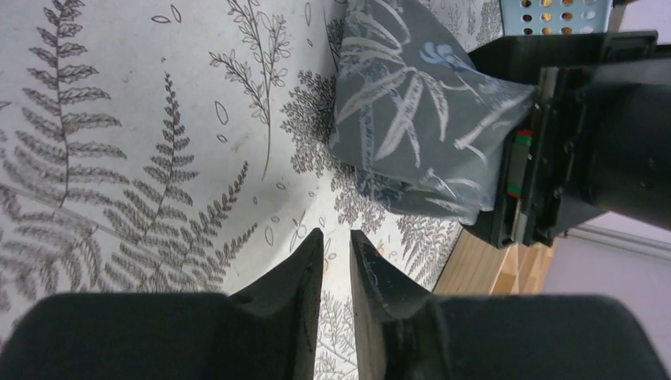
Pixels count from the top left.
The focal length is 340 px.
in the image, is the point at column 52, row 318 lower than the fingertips Yes.
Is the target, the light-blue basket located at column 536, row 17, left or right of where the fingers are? Right, no doubt.
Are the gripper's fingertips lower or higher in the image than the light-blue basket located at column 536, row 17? In the image, the gripper's fingertips appear lower than the light-blue basket located at column 536, row 17.
